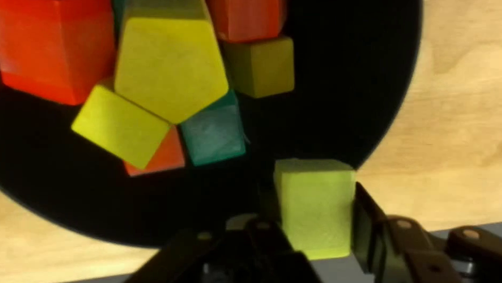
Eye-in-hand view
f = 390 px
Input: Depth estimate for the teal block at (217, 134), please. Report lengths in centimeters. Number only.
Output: 17.6
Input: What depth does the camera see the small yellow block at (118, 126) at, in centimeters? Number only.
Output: 13.3
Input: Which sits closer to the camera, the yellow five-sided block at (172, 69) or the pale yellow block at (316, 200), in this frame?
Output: yellow five-sided block
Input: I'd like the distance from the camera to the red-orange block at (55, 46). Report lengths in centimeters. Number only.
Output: 13.8
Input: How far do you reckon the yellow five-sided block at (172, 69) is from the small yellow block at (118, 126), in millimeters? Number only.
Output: 28
